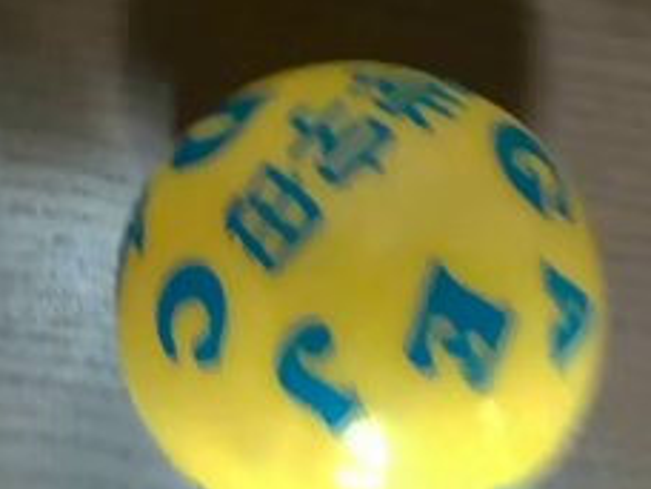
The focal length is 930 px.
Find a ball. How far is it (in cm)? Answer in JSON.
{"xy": [358, 281], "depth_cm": 9.8}
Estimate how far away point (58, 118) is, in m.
0.151
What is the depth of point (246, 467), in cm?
10.5
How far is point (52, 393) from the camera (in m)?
0.166
